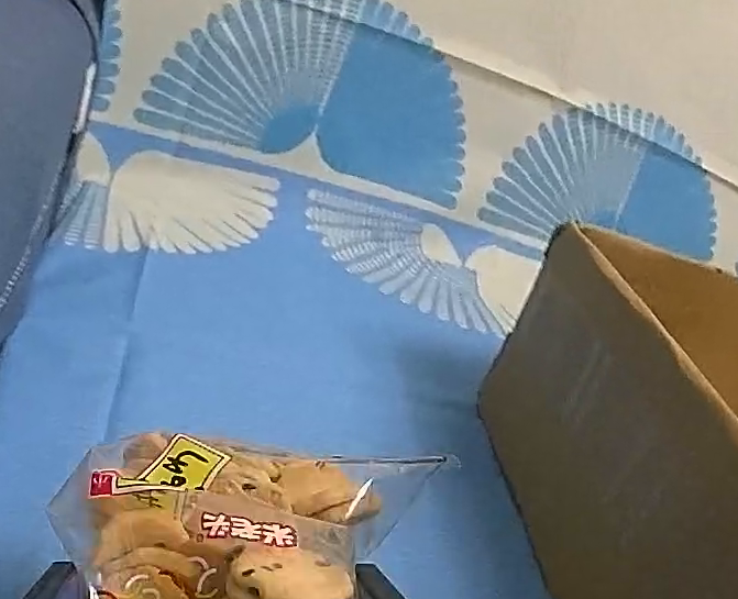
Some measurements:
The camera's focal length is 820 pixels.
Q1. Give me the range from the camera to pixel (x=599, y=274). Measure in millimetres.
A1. 397 mm, roughly.

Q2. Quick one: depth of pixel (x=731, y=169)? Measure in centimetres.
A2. Depth: 76.7 cm.

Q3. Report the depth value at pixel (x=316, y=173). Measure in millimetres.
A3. Roughly 668 mm.

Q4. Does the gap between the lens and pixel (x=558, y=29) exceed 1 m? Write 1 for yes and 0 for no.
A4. 0

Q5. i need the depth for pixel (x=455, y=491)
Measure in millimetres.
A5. The depth is 413 mm.

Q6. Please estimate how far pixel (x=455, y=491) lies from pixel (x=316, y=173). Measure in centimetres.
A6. Roughly 33.7 cm in a straight line.

